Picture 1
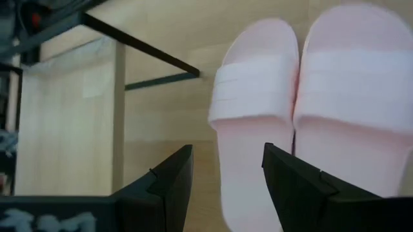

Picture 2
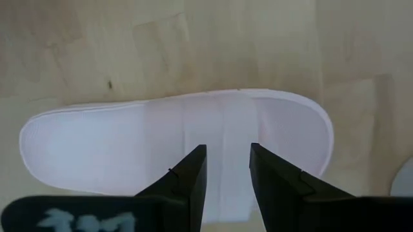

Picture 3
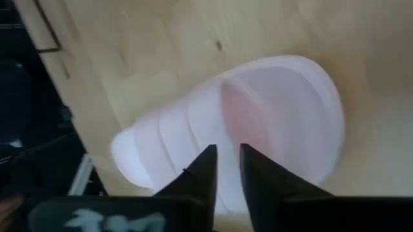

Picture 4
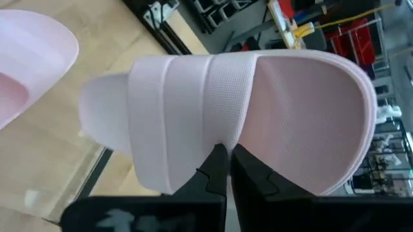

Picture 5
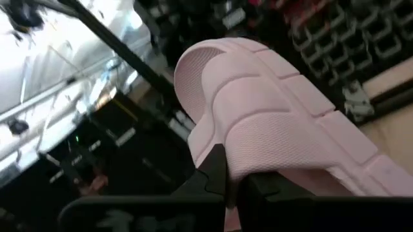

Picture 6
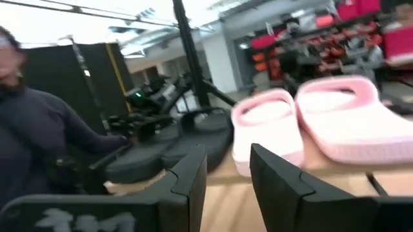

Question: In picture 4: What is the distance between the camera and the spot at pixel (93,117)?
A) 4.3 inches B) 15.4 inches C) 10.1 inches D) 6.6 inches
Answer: D) 6.6 inches

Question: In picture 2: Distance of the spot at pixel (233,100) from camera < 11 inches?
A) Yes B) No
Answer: A) Yes

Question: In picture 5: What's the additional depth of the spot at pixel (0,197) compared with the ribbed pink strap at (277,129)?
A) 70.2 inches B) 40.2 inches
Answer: A) 70.2 inches

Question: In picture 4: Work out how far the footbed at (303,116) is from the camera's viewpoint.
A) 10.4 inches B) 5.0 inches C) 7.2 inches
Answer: B) 5.0 inches

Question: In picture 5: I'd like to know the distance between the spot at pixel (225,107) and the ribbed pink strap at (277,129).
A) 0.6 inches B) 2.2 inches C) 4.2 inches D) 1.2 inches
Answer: D) 1.2 inches

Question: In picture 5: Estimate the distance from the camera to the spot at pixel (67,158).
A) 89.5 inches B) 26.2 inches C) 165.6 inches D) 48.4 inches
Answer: A) 89.5 inches

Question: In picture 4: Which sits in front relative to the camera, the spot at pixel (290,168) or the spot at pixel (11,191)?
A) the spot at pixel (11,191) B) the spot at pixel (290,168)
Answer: B) the spot at pixel (290,168)

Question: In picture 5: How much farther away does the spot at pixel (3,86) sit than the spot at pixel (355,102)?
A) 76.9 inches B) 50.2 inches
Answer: A) 76.9 inches

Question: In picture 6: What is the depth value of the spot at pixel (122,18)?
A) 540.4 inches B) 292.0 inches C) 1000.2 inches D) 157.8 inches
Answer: D) 157.8 inches

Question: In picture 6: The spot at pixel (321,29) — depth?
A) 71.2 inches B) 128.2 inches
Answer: A) 71.2 inches

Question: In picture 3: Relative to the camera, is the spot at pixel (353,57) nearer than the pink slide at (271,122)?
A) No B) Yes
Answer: B) Yes

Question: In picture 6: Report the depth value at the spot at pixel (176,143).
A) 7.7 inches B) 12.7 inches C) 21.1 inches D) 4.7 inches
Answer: B) 12.7 inches

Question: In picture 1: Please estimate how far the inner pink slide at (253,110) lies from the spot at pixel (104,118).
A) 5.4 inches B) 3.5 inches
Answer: A) 5.4 inches

